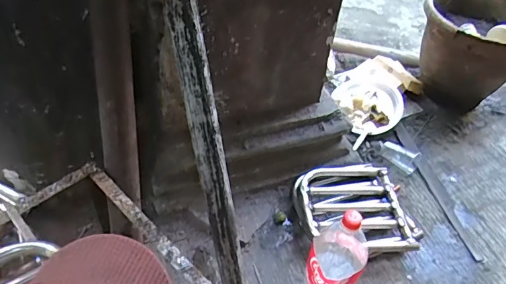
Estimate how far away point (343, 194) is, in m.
1.045
